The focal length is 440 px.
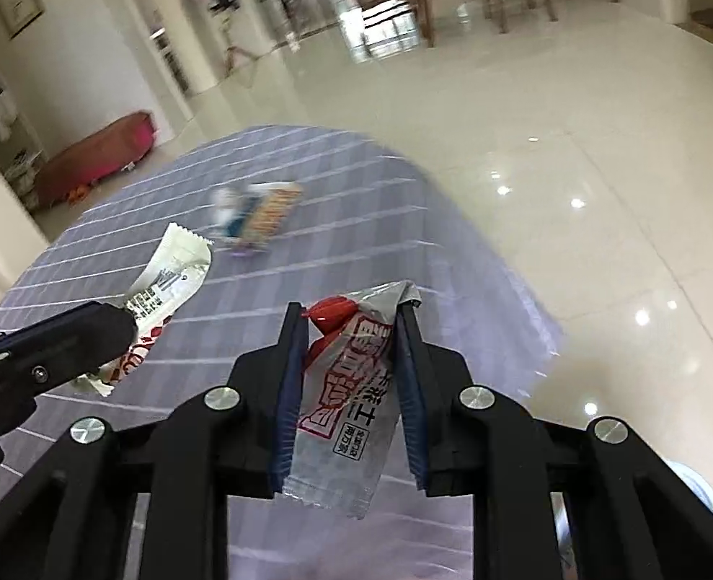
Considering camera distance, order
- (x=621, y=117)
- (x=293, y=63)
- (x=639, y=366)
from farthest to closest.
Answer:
(x=293, y=63) > (x=621, y=117) > (x=639, y=366)

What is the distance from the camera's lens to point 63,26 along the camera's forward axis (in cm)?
234.9

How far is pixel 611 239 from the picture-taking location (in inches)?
42.49

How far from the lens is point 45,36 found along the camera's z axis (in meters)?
2.37

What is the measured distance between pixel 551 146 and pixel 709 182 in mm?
605

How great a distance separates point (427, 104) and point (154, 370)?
79.53 inches

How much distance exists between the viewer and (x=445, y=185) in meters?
1.51

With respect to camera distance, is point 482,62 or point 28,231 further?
point 482,62

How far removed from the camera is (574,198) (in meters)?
1.23

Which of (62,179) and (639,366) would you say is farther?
(62,179)

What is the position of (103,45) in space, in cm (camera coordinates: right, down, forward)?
(-188.1, -170.1, 251.4)

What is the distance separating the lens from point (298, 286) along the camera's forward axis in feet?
1.00

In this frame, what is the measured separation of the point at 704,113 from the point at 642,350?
3.585 feet

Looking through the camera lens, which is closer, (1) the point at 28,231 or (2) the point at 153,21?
(1) the point at 28,231

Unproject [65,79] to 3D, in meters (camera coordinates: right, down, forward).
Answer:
(-2.290, -1.516, 2.634)

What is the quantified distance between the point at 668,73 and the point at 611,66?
303 millimetres

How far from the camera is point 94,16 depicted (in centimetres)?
235.6

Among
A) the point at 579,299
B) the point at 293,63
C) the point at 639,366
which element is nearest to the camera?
the point at 639,366

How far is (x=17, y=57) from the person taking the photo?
2428mm

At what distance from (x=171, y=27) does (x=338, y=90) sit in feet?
7.04

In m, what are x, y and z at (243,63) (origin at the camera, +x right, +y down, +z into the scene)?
(-1.169, -2.271, 4.010)

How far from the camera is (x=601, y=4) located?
222.6 cm

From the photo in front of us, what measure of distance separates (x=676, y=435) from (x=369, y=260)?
0.81 metres
